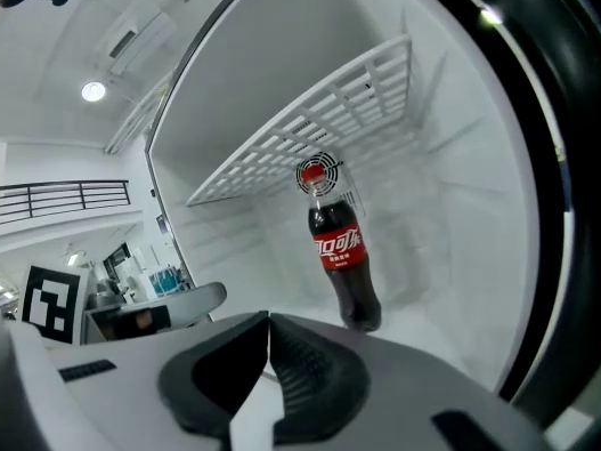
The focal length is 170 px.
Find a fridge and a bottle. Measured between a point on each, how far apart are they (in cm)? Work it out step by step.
Fridge: at (295, 86), depth ≈ 21.6 cm
Bottle: at (333, 223), depth ≈ 19.7 cm
Gap in the image plane ≈ 21.4 cm
Depth gap = 21.6 - 19.7 = 1.9 cm
Straight-line distance = sqrt(gap in the image plane^2 + depth gap^2) = sqrt(21.4^2 + 1.9^2) = 21.5 cm
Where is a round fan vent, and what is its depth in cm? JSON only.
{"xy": [323, 159], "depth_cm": 28.2}
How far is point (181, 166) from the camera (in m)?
0.30
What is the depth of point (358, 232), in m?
0.20
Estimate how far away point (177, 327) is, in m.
0.12
